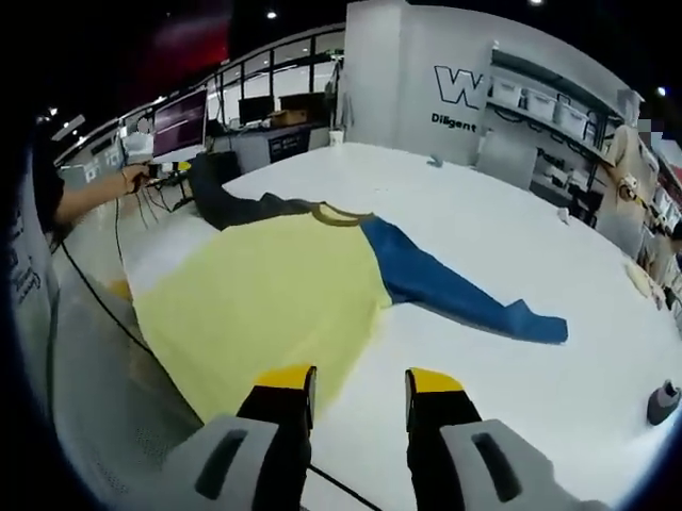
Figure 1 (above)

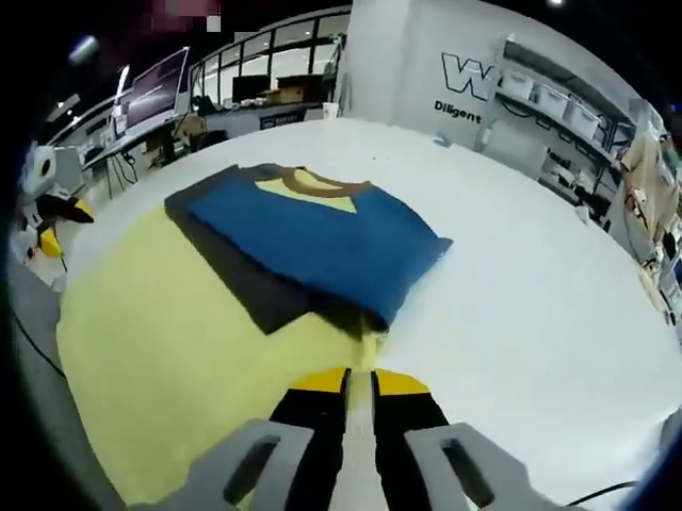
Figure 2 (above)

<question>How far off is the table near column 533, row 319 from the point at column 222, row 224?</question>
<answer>Best guess: 0.343m.</answer>
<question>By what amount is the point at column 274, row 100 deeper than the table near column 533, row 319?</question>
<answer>Around 1.524m, I think.</answer>
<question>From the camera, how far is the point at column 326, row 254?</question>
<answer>About 0.194m.</answer>
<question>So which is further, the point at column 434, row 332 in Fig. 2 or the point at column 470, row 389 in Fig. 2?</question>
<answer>The point at column 434, row 332 in Fig. 2 is farther.</answer>
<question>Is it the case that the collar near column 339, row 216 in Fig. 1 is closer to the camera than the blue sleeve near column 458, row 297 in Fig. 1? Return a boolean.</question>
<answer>False</answer>
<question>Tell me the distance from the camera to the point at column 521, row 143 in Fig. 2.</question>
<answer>It's roughly 1.123m from the lens.</answer>
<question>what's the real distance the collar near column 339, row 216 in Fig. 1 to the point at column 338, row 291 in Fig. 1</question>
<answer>0.202m</answer>
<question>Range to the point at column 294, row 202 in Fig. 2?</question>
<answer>Looks like 0.258m.</answer>
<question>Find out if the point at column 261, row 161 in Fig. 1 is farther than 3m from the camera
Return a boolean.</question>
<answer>False</answer>
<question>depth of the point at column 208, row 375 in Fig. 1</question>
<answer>Close to 0.197m.</answer>
